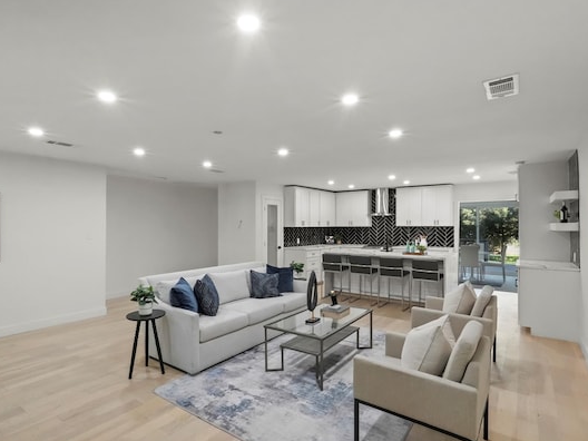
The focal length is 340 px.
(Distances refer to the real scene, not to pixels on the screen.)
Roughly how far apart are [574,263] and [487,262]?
3.27m

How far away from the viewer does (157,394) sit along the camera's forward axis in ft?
9.20

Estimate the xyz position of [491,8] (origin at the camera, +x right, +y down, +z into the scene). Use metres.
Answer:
(0.87, -0.94, 1.54)

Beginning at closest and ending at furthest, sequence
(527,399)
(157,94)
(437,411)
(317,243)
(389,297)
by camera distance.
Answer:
(437,411) < (157,94) < (527,399) < (389,297) < (317,243)

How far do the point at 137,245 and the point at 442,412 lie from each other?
21.9 feet

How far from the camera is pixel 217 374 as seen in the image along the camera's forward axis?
3.20 metres

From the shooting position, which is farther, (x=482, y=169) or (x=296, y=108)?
(x=482, y=169)

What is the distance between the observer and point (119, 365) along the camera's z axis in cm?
337

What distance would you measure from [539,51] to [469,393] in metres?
1.92

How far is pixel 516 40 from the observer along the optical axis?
71.5 inches

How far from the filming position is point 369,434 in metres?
2.32

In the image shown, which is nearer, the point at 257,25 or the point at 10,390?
the point at 257,25

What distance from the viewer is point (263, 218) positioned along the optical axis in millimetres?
7450

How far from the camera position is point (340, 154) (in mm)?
4601

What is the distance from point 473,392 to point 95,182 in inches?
216

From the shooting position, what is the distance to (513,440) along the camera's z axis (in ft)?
7.62

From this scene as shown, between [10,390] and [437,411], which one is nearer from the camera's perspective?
[437,411]

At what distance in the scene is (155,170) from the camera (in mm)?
5812

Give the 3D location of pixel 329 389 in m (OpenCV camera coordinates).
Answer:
(0.30, 1.49, 2.95)

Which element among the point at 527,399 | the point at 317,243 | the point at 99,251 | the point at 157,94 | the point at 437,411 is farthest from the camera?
the point at 317,243

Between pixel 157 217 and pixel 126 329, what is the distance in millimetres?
3403

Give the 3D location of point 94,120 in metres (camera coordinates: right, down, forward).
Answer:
(-1.85, -0.92, 3.04)

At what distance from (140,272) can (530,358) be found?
6.83 meters
